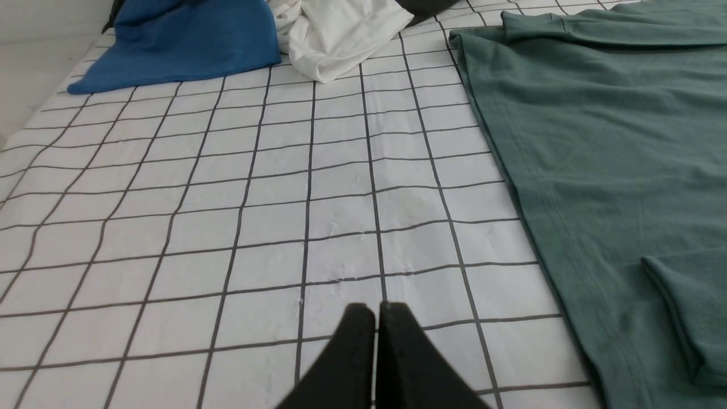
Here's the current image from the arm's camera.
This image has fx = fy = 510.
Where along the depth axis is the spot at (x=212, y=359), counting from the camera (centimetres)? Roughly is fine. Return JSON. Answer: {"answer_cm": 27}
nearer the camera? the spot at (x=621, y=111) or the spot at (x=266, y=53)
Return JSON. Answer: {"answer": "spot at (x=621, y=111)"}
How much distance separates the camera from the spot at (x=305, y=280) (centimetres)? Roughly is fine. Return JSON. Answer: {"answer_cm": 30}
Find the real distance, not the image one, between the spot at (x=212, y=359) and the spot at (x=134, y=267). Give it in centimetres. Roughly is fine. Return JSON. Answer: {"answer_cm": 10}
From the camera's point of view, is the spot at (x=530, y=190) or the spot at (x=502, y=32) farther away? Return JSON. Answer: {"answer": "spot at (x=502, y=32)"}
